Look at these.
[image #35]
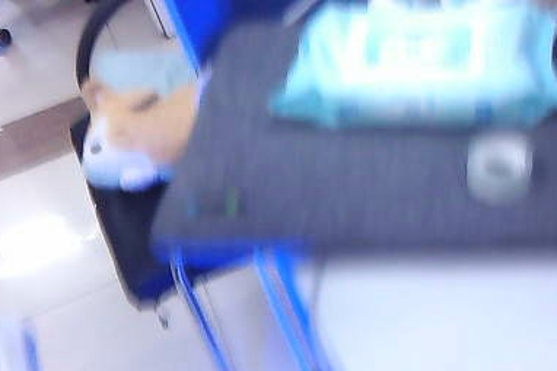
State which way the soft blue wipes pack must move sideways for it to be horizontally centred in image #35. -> left
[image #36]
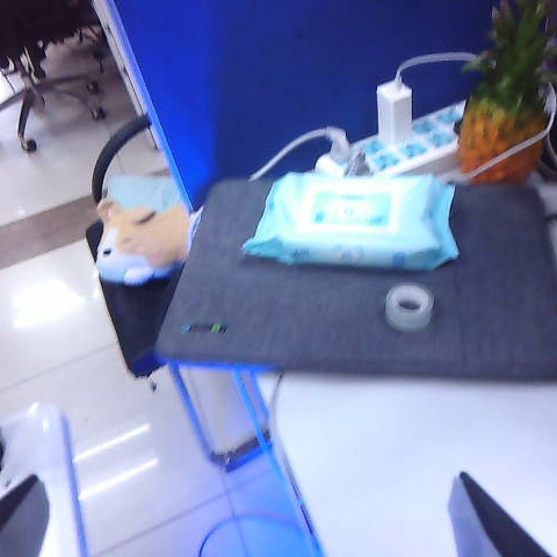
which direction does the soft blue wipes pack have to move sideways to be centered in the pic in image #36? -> left
